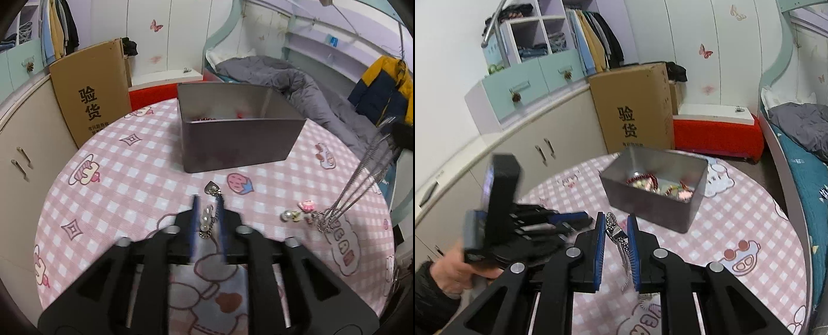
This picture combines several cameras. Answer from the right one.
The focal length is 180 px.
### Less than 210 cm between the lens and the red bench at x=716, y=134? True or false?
True

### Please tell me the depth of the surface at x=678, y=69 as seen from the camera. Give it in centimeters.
123.0 cm

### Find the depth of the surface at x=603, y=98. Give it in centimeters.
111.8 cm

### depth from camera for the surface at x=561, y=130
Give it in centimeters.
98.4 cm

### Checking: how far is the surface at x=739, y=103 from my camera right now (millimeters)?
1336 mm

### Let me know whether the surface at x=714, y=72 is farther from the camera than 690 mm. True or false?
True

